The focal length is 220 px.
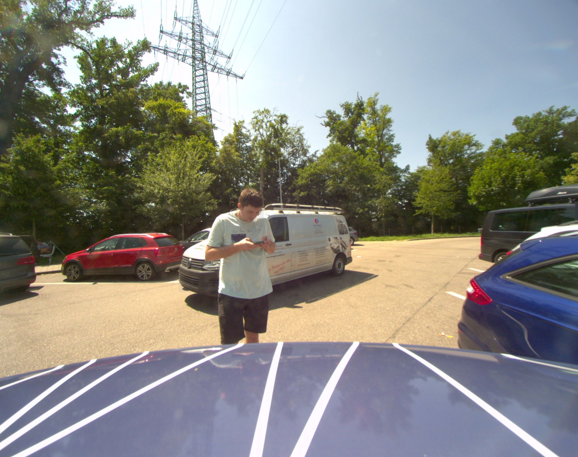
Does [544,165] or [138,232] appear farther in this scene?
[544,165]

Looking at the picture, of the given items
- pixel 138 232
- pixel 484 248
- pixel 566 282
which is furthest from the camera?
pixel 138 232

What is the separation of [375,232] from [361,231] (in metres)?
3.58

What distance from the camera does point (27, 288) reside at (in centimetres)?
544

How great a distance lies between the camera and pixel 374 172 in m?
30.7

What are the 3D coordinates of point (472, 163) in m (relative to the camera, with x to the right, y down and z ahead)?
(31.18, -10.99, 39.39)

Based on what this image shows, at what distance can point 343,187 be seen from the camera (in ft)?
90.2

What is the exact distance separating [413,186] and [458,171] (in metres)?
7.71

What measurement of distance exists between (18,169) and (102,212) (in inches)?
329

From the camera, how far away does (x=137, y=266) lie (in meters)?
6.57

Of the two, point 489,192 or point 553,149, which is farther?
point 553,149

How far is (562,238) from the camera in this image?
3.49 m

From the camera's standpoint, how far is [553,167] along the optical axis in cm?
4920

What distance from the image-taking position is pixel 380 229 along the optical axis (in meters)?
32.8

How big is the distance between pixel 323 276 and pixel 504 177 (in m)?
28.8

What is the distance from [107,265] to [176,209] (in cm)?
1040

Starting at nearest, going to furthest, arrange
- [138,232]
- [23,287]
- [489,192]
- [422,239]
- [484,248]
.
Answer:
[23,287] → [484,248] → [138,232] → [422,239] → [489,192]

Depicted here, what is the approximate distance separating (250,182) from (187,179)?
517 inches

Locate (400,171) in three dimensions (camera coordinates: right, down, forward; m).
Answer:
(19.62, -9.96, 40.33)

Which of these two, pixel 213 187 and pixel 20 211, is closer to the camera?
pixel 20 211

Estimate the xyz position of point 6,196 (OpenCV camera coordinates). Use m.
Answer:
(-13.85, -1.56, 10.47)

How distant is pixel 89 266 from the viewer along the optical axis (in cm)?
678

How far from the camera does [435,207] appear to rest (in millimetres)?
28021
